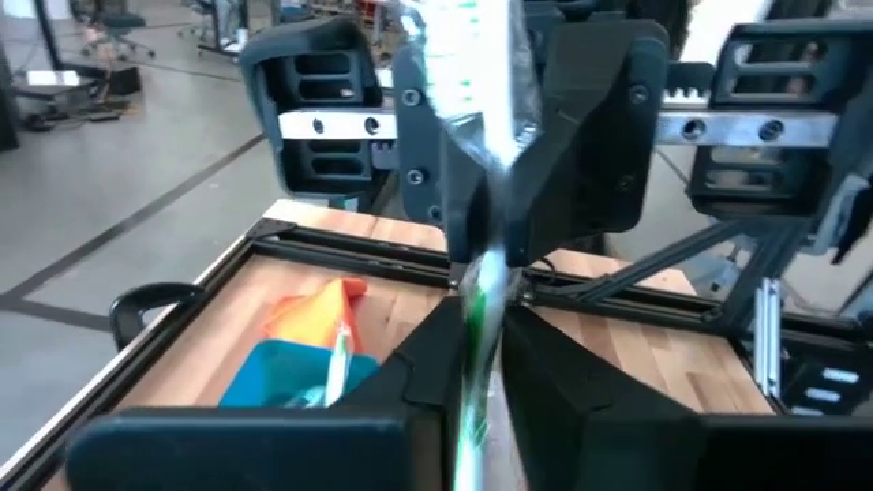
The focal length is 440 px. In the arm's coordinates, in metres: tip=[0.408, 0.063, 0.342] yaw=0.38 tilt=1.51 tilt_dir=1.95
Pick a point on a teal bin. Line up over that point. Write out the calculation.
Teal bin: pixel (283, 368)
Spot straight below the gripper: (479, 325)
Gap right in the image ≈ -0.140 m
Gap up in the image ≈ 0.266 m, ignoring height (the point only appears below the landing spot because of the viewpoint)
Image right, in the arm's axes = (cos(yaw), sin(yaw)) = (cos(0.38), sin(0.38)) = (0.929, 0.371)
Image up, in the arm's axes = (-sin(yaw), cos(yaw)) = (-0.371, 0.929)
Move = gap right × image right + gap up × image up = -0.140 × (0.929, 0.371) + 0.266 × (-0.371, 0.929) = (-0.229, 0.195) m
Target = tip + move = (0.408, 0.063) + (-0.229, 0.195) = (0.179, 0.258) m
Distance to move = √((-0.229)² + 0.195²) = 0.301 m
Lined up before the move (within 0.02 m)? 0.301 ≥ 0.02, so no
